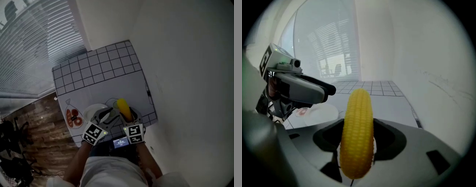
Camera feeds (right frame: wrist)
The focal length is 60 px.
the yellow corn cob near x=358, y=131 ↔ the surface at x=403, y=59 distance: 38.6 cm.
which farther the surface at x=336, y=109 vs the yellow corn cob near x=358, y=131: The surface at x=336, y=109.
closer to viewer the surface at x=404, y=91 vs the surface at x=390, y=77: The surface at x=404, y=91.
